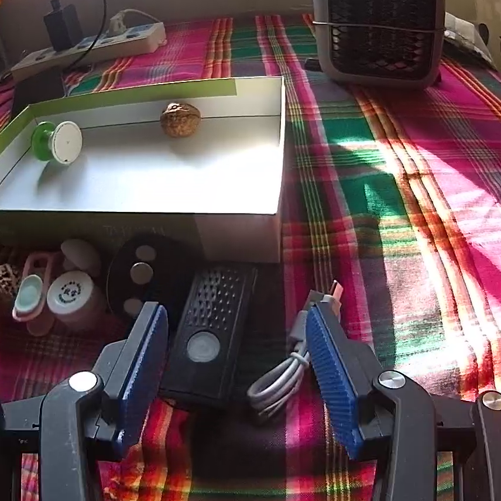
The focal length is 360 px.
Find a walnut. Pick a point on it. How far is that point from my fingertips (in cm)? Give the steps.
Where the fingertips would meet: at (236, 320), depth ≈ 12.9 cm
Walnut: at (178, 119), depth ≈ 25.7 cm
Forward = object depth − fingertip depth = 25.7 − 12.9 = 12.8 cm
Right of the fingertips ≈ -4.2 cm
Down from the fingertips ≈ -11.1 cm
Distance = √(forward² + right² + down²) = √(12.8² + (-4.2)² + (-11.1)²) = 17.5 cm
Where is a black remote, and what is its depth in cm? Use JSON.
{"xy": [205, 349], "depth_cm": 13.2}
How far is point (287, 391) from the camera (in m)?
0.132
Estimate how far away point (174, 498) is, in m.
0.106
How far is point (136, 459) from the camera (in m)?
0.119
